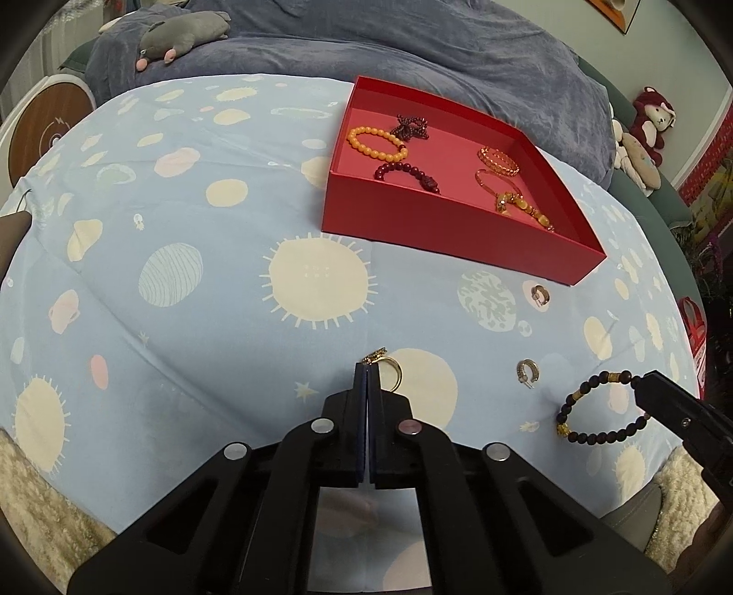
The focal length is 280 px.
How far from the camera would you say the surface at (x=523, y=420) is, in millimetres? 144 millimetres.
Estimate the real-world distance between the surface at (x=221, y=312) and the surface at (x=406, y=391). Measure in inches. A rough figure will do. 4 inches.
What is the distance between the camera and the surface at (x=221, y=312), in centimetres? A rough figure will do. 14 centimetres.
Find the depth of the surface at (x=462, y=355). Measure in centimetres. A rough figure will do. 16 centimetres.
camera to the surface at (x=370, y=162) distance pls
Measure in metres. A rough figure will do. 0.24 metres.
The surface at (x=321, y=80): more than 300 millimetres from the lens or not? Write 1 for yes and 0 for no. 1
